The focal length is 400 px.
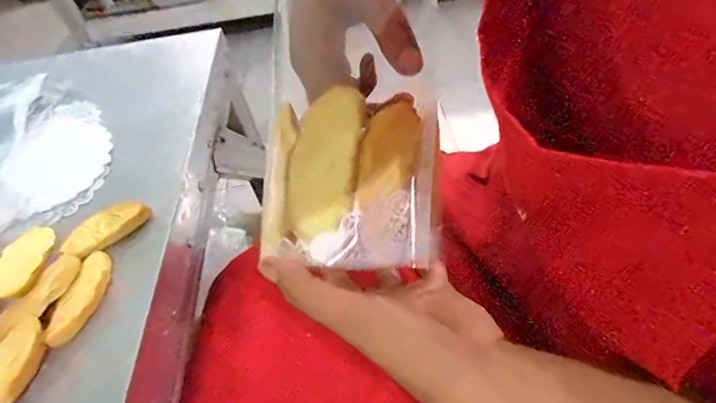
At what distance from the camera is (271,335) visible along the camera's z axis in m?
0.446

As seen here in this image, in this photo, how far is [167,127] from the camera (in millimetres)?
533

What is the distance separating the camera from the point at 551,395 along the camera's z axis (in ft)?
0.659

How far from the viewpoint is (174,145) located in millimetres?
510

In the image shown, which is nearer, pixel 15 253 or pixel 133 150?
pixel 15 253

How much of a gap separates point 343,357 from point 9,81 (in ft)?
2.232

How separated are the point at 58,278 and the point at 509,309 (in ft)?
1.253

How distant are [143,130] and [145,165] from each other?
0.217 ft

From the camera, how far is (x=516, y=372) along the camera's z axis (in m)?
0.209

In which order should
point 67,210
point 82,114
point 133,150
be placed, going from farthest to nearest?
point 82,114 → point 133,150 → point 67,210

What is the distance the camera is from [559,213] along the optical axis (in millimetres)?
227

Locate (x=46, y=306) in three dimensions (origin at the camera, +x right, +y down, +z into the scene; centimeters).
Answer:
(-27.0, 9.1, 35.1)

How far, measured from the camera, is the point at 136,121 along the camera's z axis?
53.6 cm

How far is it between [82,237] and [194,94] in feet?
0.832

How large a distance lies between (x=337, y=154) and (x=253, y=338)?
300mm

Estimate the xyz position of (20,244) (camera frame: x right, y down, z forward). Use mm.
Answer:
(-318, 41, 381)

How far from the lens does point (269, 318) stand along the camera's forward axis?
45.3cm

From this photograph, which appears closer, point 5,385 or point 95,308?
point 5,385

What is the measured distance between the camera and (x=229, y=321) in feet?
1.428

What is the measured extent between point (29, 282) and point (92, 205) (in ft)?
0.381

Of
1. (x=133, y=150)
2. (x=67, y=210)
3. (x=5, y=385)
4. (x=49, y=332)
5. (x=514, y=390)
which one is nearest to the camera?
(x=514, y=390)

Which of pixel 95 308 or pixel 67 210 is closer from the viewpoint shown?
pixel 95 308

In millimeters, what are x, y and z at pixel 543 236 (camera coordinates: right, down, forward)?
(105, 20, 229)
